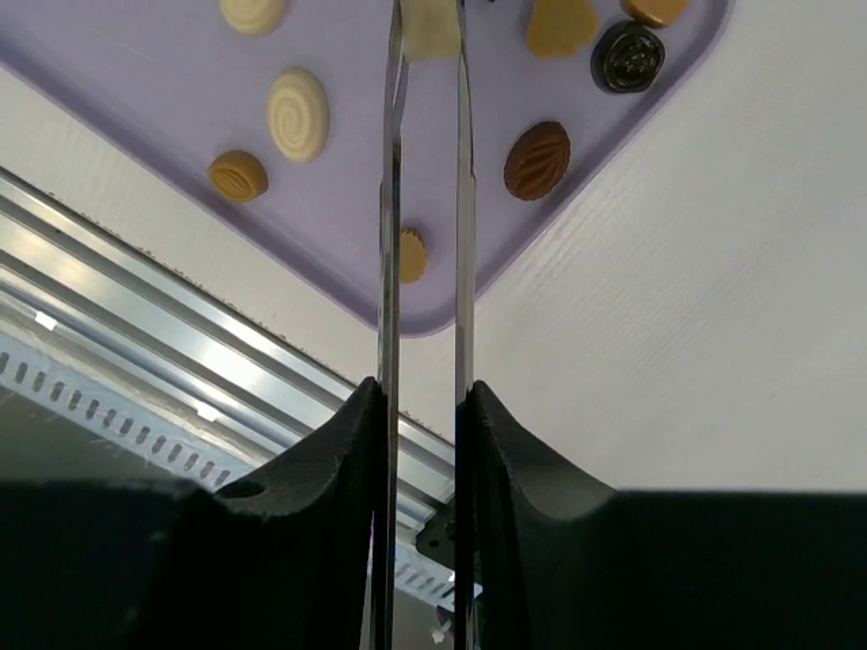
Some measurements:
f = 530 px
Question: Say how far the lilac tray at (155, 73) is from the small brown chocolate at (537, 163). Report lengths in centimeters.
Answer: ~17.2 cm

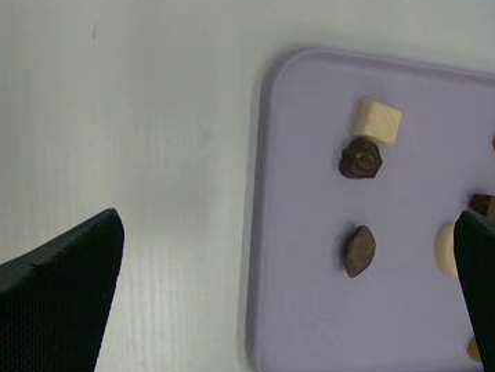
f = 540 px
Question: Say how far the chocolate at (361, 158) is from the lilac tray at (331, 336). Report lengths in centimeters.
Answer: ~11.7 cm

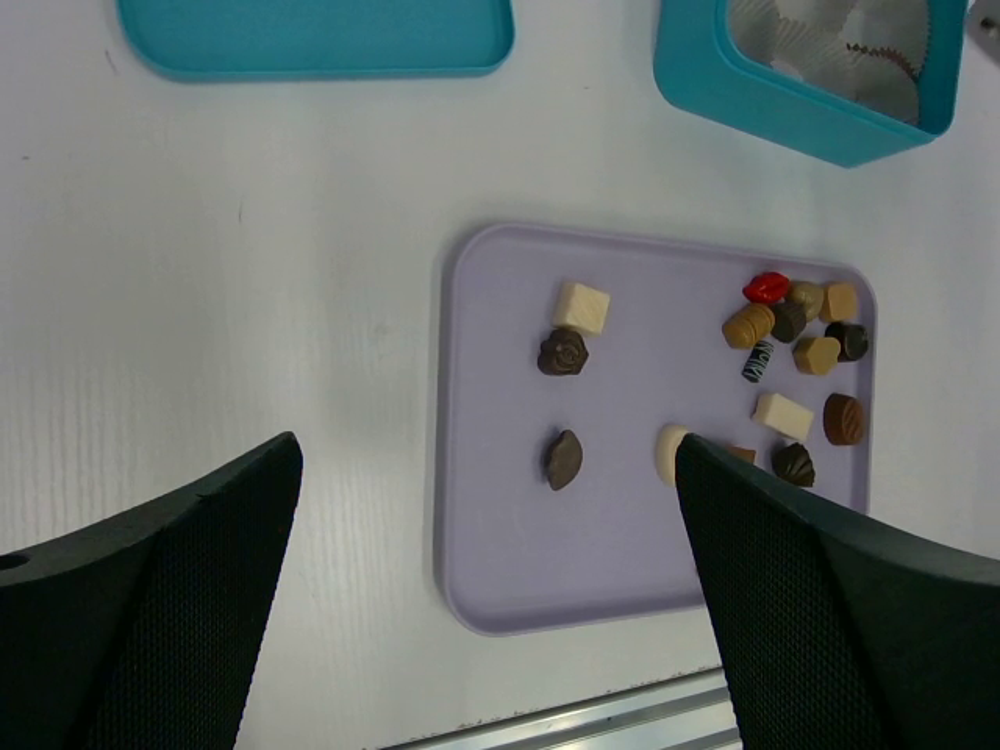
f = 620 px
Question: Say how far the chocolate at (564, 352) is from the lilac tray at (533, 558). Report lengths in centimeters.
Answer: ~11.6 cm

